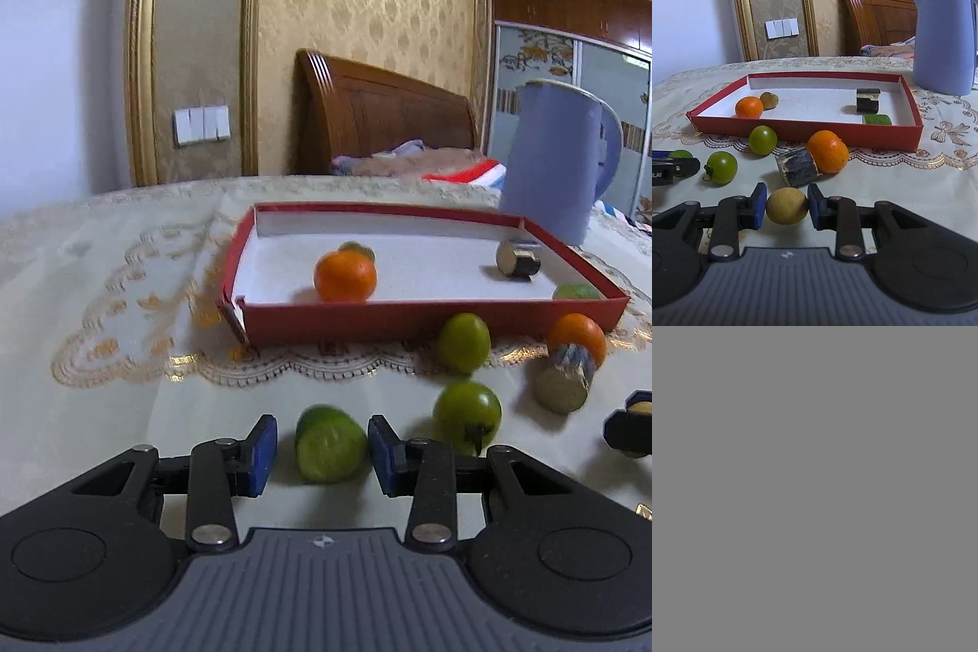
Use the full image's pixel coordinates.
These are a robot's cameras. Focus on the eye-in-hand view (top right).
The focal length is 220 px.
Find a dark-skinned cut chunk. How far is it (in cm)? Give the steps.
Location: (797, 168)
Endpoints: (781, 175), (813, 159)
Size in the image = sqrt((813 - 781)^2 + (175 - 159)^2) = 36 px
Physical size ≈ 3.2 cm
Distance = focal length * physical size / size in the image = 220 * 3.2 / 36 = 19.6 cm
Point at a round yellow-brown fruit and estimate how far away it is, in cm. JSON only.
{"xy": [787, 206], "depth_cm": 12.4}
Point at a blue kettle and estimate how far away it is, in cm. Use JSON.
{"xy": [946, 39], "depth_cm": 30.9}
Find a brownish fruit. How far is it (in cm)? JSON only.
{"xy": [769, 100], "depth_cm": 35.6}
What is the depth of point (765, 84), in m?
0.452
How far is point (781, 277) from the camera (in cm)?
4.7
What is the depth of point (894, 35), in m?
1.242
